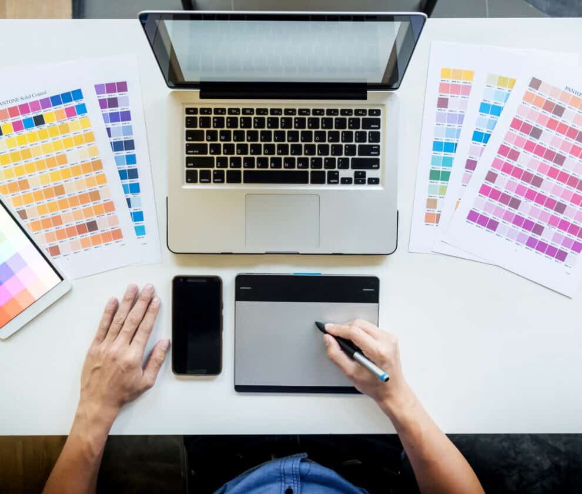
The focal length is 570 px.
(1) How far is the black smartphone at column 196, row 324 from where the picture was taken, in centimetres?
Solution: The black smartphone at column 196, row 324 sits about 81.2 centimetres away.
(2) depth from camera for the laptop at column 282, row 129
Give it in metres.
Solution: Somewhere near 0.792 metres.
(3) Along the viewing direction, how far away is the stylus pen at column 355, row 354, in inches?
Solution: The stylus pen at column 355, row 354 sits about 29.9 inches away.
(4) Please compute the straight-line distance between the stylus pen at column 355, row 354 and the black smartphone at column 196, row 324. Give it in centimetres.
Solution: The distance is about 23.0 centimetres.
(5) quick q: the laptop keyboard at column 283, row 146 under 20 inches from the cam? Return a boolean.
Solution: false
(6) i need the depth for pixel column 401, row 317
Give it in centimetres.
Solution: Depth: 81.7 centimetres.
